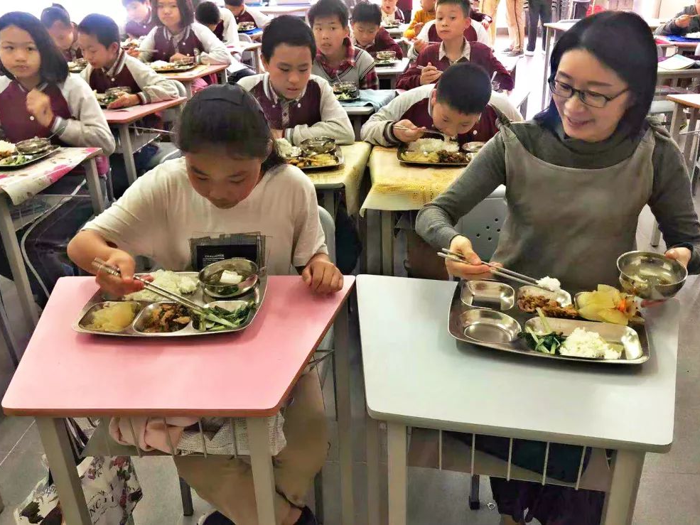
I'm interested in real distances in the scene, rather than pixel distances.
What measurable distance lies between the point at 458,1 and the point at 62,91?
6.74 feet

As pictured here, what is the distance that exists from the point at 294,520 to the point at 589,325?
726mm

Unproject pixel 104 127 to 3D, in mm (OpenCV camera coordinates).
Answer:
(-1053, -580, 2506)

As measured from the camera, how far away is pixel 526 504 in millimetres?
1198

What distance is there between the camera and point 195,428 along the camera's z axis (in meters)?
1.02

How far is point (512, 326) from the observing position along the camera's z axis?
40.5 inches

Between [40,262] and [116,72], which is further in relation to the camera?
[116,72]

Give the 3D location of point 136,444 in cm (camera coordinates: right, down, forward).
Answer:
(-38, 32, 104)

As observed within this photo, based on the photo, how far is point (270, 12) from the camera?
910 cm

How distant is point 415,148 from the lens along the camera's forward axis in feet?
7.08

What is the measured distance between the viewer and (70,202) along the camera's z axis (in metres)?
2.38

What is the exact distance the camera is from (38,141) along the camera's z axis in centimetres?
226

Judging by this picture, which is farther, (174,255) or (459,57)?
(459,57)

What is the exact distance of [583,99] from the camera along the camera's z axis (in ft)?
3.62

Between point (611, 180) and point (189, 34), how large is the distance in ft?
13.0

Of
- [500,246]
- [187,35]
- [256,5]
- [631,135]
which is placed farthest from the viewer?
[256,5]

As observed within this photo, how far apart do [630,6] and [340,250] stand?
5652 millimetres

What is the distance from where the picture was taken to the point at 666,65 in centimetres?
352

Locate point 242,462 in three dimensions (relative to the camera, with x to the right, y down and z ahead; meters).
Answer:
(-0.22, 0.41, 1.19)

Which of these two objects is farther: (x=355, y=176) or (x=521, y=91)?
(x=521, y=91)

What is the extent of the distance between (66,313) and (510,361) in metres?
0.82

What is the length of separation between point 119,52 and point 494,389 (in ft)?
10.1

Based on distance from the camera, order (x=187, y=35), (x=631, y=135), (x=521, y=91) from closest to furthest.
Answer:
(x=631, y=135)
(x=187, y=35)
(x=521, y=91)
